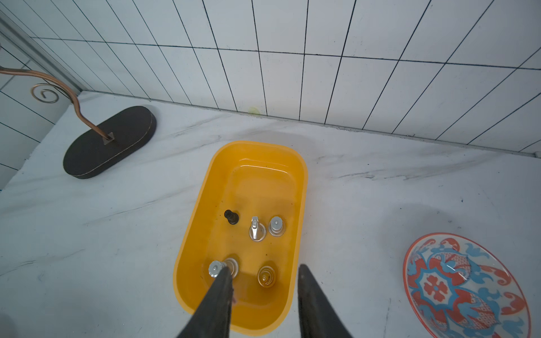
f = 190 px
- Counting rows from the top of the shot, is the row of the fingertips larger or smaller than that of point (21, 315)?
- The row number is smaller for the fingertips.
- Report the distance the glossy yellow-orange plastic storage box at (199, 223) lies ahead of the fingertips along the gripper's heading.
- 17.2 cm ahead.
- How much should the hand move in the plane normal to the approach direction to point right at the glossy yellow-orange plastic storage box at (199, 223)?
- The gripper should go 10.4 cm left and 12.1 cm down.
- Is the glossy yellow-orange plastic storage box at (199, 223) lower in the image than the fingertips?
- No.
